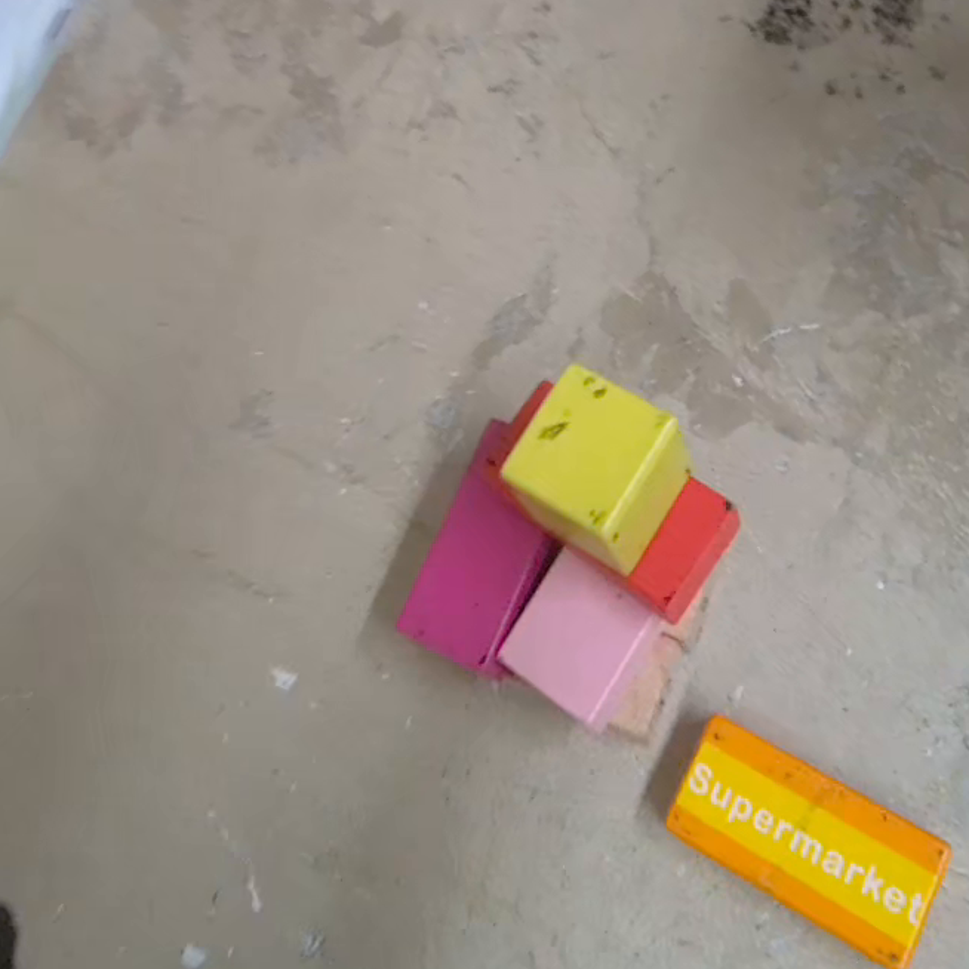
If the magenta block at column 470, row 578 is handed over to where the orange block at column 806, row 840 sits, which way does it travel in the image, left or right? -> Right
Which side should I shove the orange block at column 806, row 840 from, right or left, so it slides out of the frame across the more distant side edge? -> Right
With a gradient filter shading the lower part of the frame, which of the pink block at column 584, row 633 or the yellow-green cube at column 591, row 463 receives heavier shading? -> The pink block
From the camera's angle, does the magenta block at column 470, row 578 head right if it's pushed at the red block at column 692, row 541? -> Yes
